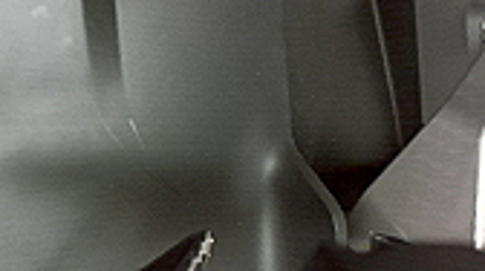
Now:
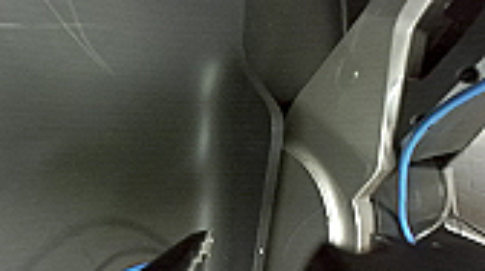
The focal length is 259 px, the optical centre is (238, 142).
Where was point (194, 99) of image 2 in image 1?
[252, 200]
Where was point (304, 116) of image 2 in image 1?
[367, 212]
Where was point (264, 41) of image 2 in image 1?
[309, 115]
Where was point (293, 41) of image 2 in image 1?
[337, 107]
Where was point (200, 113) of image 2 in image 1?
[259, 213]
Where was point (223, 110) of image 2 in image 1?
[281, 208]
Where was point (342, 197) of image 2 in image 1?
out of view
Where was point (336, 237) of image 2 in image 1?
out of view
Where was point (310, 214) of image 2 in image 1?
out of view
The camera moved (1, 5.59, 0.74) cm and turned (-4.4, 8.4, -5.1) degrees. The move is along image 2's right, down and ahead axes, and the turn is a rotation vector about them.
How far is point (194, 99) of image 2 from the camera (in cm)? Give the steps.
Match in image 1: (252, 200)
Lens distortion: small
Corrected for the turn = (252, 200) rotated by (4.4, -8.4, 5.1) degrees = (210, 179)
Parallax in y = 179 - 99 = 80 px
Pixels from centre = 179 - 142 = 37 px
Depth = (focal length * move down - pixels from centre * move ahead) / parallax = (259 * 5.59 - 37 * 0.74) / 80 = (1447.81 - 27.38) / 80 = 1420.43 / 80 = 17.8 cm
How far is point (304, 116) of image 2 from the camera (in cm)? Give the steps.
Match in image 1: (367, 212)
Lens distortion: small
Corrected for the turn = (367, 212) rotated by (4.4, -8.4, 5.1) degrees = (315, 196)
Parallax in y = 196 - 116 = 80 px
Pixels from centre = 196 - 142 = 54 px
Depth = (focal length * move down - pixels from centre * move ahead) / parallax = (259 * 5.59 - 54 * 0.74) / 80 = (1447.81 - 39.96) / 80 = 1407.85 / 80 = 17.6 cm
